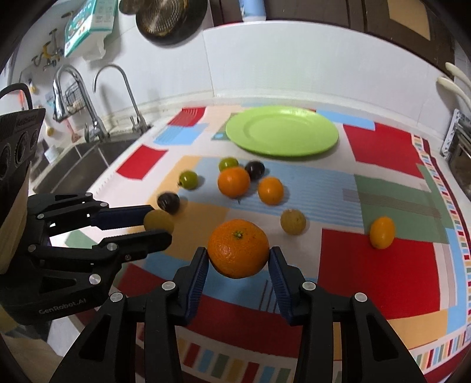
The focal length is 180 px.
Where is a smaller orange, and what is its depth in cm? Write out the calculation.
Location: (270, 189)
Endpoints: (270, 176), (270, 205)
Apparent span = 205 - 176 = 29 px
Real span ≈ 3.3 cm
Distance = focal length · real span / apparent span = 180 · 3.3 / 29 = 20.5 cm
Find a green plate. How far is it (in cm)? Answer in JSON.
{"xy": [272, 130], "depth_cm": 33.2}
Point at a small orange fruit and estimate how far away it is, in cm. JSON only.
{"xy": [381, 232], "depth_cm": 14.3}
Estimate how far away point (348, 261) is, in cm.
15.4
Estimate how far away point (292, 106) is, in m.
0.386
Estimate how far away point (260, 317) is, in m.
0.134
